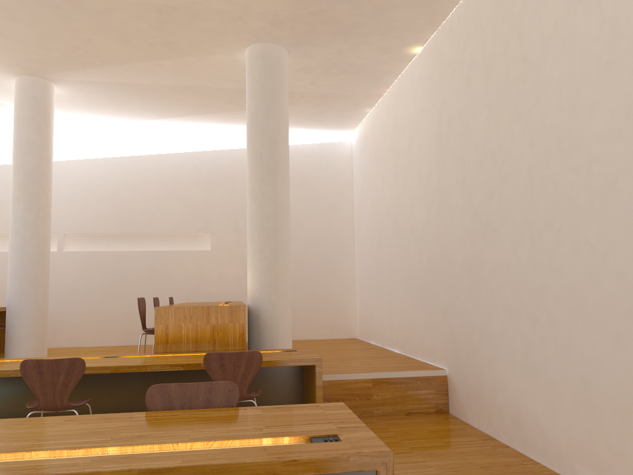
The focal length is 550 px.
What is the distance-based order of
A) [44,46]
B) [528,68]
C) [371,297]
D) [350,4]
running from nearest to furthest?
1. [528,68]
2. [350,4]
3. [44,46]
4. [371,297]

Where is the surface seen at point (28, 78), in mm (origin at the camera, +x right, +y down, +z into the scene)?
(-3327, -1837, 6325)

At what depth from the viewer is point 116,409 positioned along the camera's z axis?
4.40m

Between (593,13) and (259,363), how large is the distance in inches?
112

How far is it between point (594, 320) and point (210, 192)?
6412 millimetres

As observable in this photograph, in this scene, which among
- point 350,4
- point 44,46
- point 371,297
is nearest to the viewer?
point 350,4

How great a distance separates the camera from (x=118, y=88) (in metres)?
6.72

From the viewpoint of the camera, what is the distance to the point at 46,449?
1.69 metres

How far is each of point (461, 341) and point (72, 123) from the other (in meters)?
6.40

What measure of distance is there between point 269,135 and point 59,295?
4.56m

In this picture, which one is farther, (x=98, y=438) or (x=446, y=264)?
(x=446, y=264)

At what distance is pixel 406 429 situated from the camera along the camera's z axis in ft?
14.0

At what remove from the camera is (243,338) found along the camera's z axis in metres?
4.66

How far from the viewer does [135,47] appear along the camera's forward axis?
5.57 meters

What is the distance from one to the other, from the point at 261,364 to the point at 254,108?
272cm

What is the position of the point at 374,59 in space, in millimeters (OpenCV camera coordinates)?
(616, -1874, 5782)

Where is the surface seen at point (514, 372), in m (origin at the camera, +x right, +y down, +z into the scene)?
(1.34, 0.91, 3.71)

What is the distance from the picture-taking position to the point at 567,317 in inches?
122

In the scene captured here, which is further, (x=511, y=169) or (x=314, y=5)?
(x=314, y=5)

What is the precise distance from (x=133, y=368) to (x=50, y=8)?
3.33m

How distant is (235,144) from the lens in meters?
8.64

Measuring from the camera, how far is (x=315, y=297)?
8.46 m

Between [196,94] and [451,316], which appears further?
[196,94]
